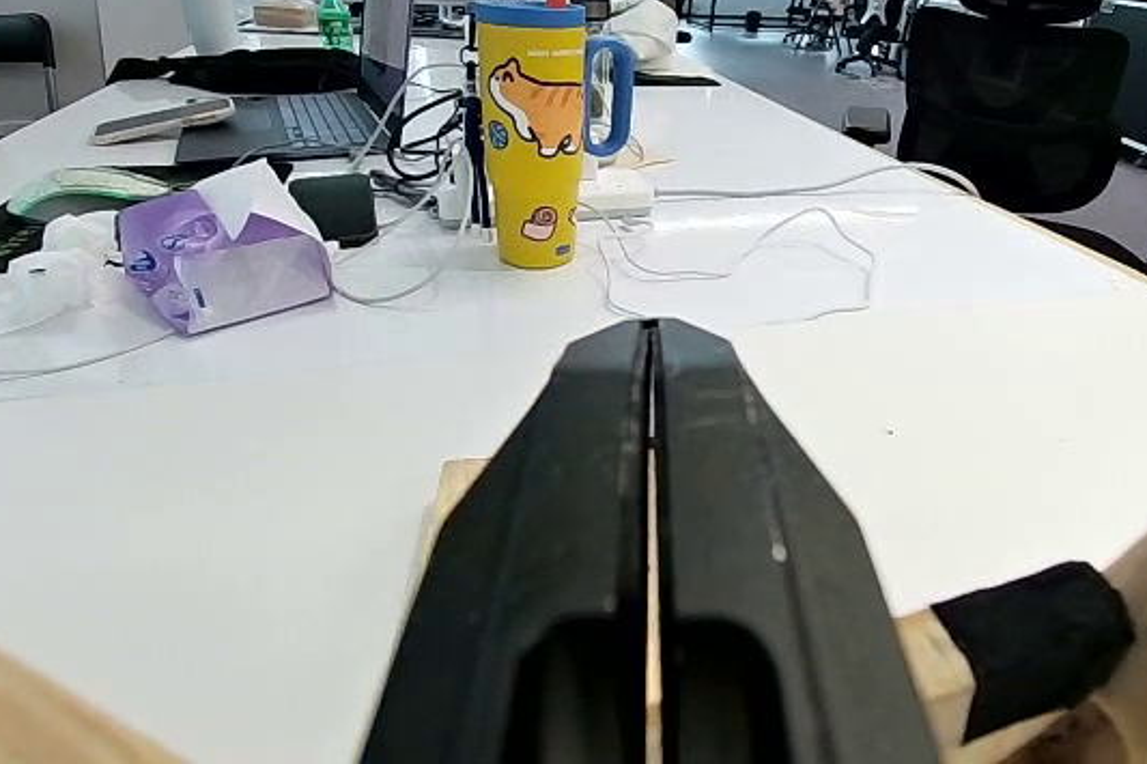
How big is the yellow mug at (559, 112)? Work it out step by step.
Real size ≈ 20.6 cm
Endpoints: (554, 8), (568, 261)
Size in the image = √((568 − 554)² + (261 − 8)²) = 253 px
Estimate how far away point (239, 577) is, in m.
0.281
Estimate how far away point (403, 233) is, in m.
0.620
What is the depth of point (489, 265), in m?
0.567
